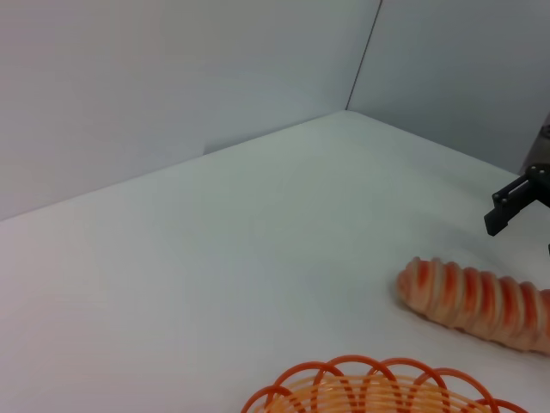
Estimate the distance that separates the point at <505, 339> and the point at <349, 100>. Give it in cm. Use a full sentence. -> The distance from the point at <505, 339> to the point at <349, 100> is 59.1 cm.
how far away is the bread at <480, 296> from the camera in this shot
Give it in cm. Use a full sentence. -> Relative to the camera, the bread at <480, 296> sits at a depth of 39.5 cm.
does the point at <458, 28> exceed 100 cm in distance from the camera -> No.
